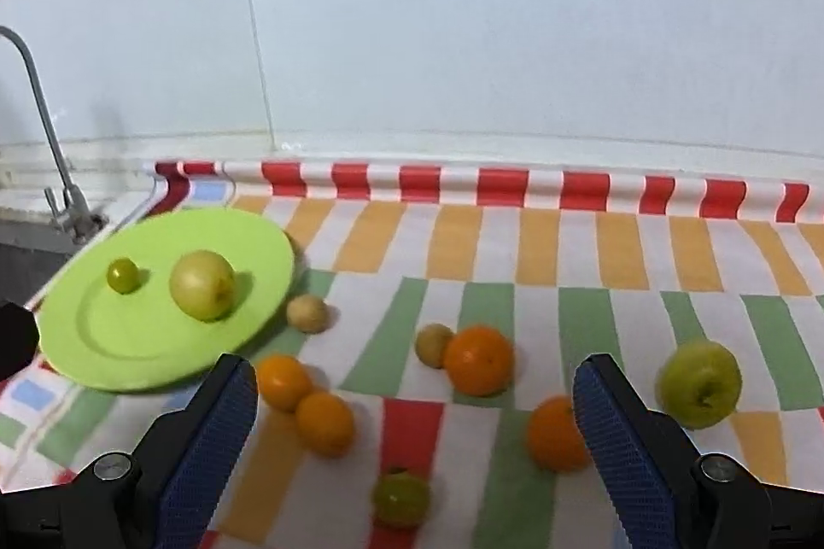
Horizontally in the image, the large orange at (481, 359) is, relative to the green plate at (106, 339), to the right.
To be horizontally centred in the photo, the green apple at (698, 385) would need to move left.
